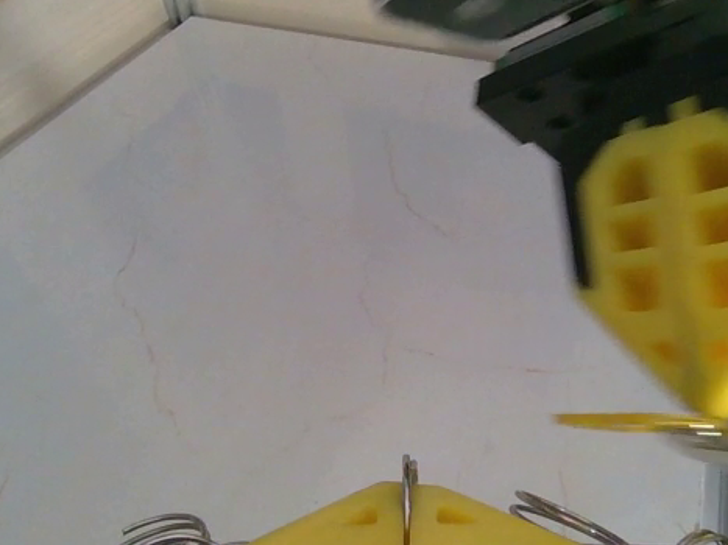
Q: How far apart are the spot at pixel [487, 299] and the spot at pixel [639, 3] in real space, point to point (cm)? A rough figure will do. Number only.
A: 36
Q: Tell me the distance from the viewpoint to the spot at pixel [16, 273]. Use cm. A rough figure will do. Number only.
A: 54
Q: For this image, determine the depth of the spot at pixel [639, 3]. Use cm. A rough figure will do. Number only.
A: 14
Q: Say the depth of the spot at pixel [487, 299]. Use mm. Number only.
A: 485
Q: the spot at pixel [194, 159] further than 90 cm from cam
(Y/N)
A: N
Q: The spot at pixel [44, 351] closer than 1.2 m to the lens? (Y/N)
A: Y
